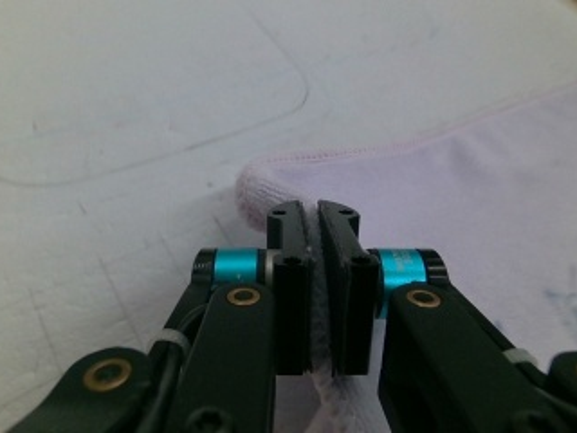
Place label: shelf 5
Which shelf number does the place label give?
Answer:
Shelf 5
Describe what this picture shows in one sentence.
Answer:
A black robotic gripper with teal parts is pinching the edge of a pale lavender cloth on a scuffed white surface.
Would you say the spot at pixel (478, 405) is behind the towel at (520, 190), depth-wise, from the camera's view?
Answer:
No.
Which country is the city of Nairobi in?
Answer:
Kenya
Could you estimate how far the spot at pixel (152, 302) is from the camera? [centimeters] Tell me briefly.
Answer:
11.5 centimeters.
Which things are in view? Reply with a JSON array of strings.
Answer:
["black gripper with teal parts", "pale lavender cloth", "scuffed white surface"]
